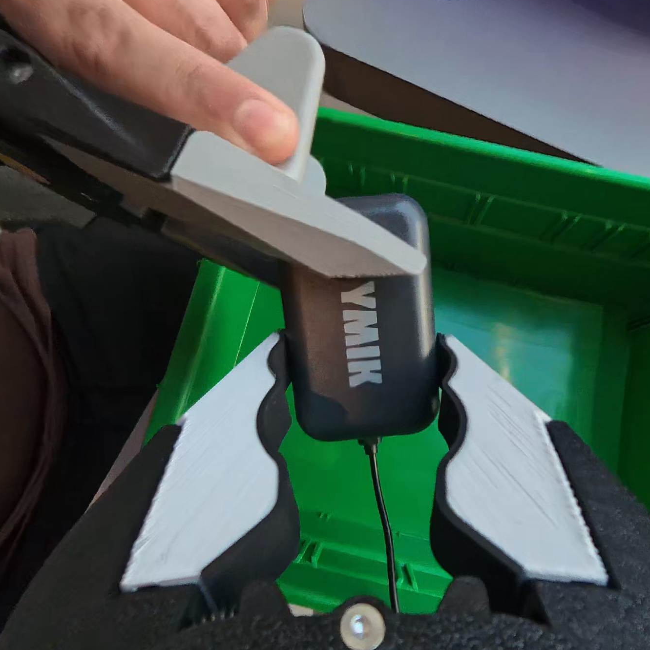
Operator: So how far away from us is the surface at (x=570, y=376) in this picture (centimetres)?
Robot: It's roughly 24.7 cm from the lens.
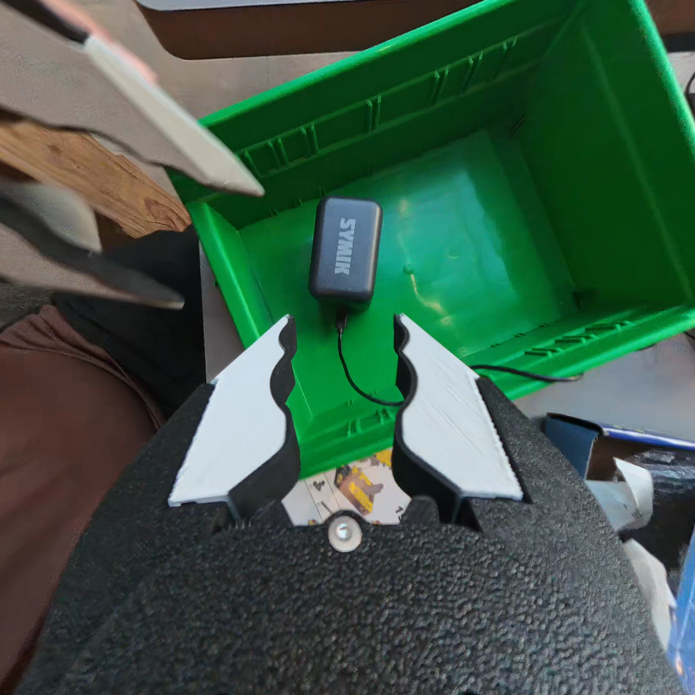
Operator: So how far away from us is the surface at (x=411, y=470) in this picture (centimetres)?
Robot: It's roughly 7.1 cm from the lens.
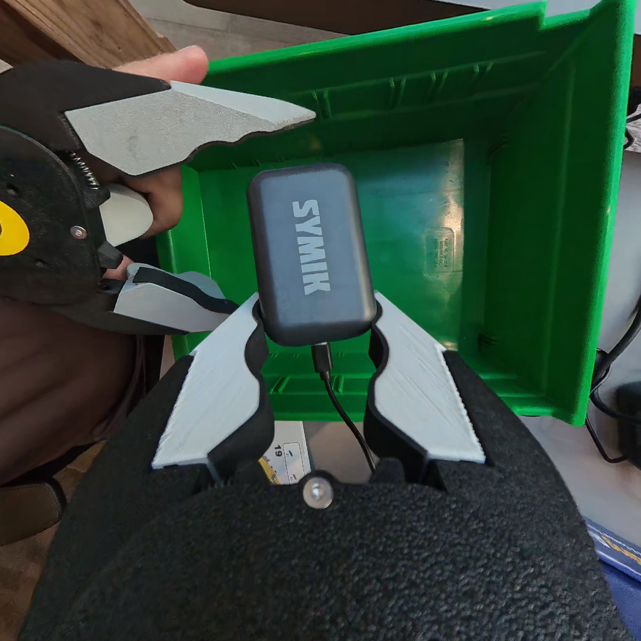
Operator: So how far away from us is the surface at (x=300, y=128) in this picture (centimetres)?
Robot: It's roughly 19.8 cm from the lens.
